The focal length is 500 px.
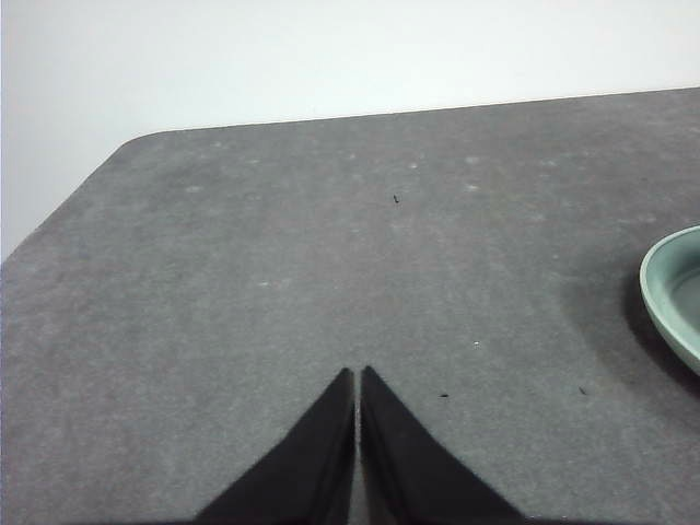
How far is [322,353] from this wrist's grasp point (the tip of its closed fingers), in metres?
0.182

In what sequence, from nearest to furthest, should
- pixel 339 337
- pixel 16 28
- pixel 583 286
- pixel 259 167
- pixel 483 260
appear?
1. pixel 339 337
2. pixel 583 286
3. pixel 483 260
4. pixel 259 167
5. pixel 16 28

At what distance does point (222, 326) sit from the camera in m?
0.330

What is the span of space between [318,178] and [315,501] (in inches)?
18.64

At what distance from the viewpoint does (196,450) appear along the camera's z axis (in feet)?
0.819

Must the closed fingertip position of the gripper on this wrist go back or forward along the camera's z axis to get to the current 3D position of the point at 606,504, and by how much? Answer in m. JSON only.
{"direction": "forward", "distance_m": 0.090}

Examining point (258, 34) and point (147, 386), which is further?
point (258, 34)

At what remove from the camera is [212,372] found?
29.5 centimetres

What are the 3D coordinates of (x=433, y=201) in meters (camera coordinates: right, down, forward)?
(0.071, -0.057, 0.464)

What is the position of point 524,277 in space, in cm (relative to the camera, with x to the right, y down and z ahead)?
(11.8, 1.0, 35.4)

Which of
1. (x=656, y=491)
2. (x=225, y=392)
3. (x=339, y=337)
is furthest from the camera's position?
(x=339, y=337)

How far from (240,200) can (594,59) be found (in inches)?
20.59

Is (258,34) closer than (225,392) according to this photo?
No

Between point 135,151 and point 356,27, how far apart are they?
32.9 centimetres

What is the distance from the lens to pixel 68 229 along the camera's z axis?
464 millimetres

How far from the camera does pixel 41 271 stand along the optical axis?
1.324 ft

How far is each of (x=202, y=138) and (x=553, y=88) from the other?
19.30 inches

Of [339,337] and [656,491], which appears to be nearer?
[656,491]

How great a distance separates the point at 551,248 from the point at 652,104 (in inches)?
16.40

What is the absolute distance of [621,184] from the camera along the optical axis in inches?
18.37

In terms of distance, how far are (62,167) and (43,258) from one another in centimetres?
37.1

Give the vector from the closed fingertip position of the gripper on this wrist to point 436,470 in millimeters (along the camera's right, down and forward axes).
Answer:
(11, 2, -46)

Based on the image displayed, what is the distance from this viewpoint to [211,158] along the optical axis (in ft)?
1.990

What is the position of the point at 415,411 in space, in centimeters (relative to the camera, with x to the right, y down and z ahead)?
(3.0, 7.8, 26.1)

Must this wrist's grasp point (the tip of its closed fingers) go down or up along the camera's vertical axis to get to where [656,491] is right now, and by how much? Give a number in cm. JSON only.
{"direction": "down", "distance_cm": 7.0}

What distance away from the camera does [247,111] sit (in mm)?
694

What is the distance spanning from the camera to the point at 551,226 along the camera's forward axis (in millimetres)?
410
